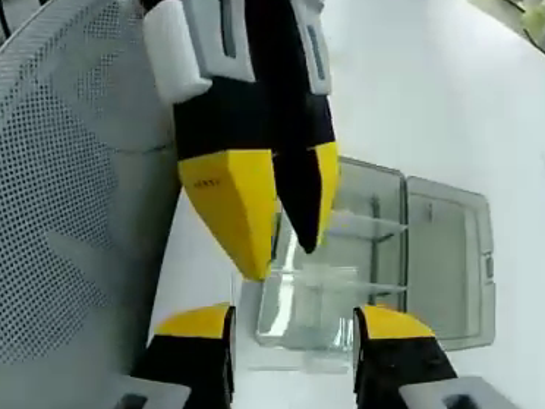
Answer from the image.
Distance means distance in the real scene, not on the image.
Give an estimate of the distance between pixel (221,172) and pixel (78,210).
0.20 metres.
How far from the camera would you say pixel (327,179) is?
0.13 metres.
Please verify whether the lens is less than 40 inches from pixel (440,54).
Yes.
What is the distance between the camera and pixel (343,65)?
0.37 metres.
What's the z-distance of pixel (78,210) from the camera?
0.23 metres.
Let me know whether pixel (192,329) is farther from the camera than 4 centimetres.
Yes.
